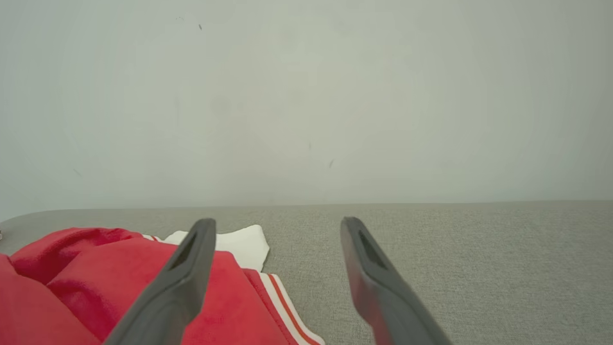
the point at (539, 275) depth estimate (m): 0.245
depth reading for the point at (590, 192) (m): 0.475
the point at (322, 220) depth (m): 0.366
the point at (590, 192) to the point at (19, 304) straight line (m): 0.682
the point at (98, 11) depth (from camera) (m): 0.499
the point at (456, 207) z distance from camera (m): 0.376
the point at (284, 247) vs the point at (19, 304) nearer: point at (19, 304)
